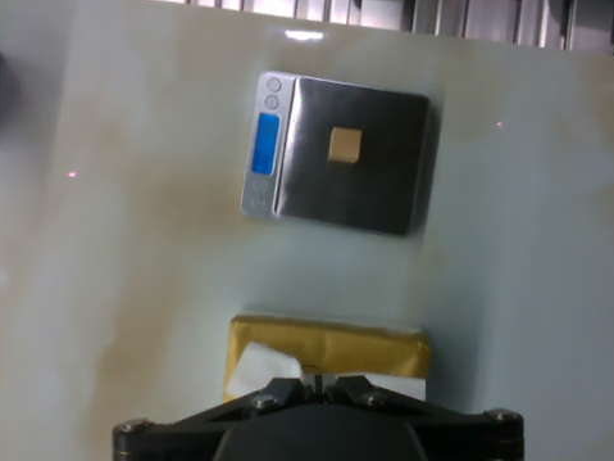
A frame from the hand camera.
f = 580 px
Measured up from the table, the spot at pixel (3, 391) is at 0 cm.
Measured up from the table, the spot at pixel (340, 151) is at 3 cm.
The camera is 42 cm above the table.
